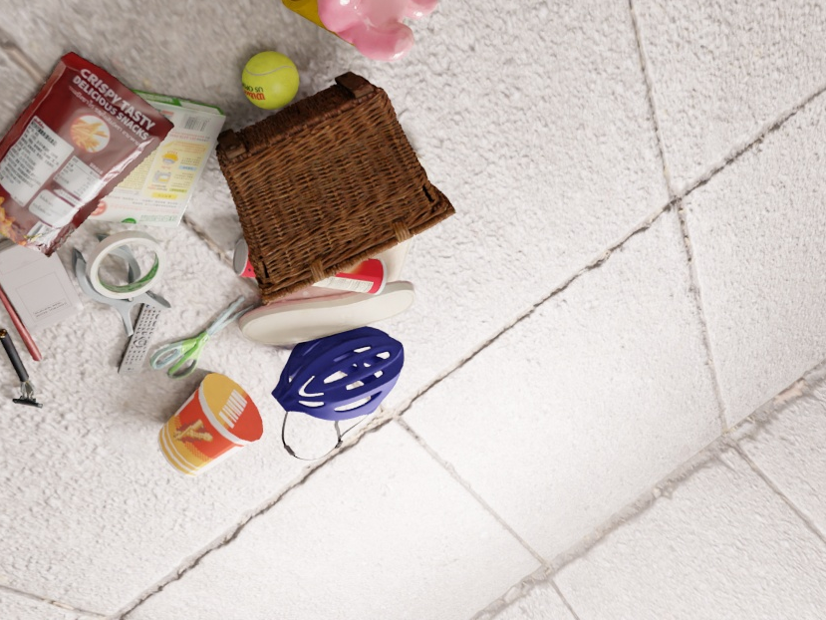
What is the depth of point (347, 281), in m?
1.244
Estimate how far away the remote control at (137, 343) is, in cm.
126.7
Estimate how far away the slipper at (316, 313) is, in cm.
136.8
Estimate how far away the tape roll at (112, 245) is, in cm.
112.4
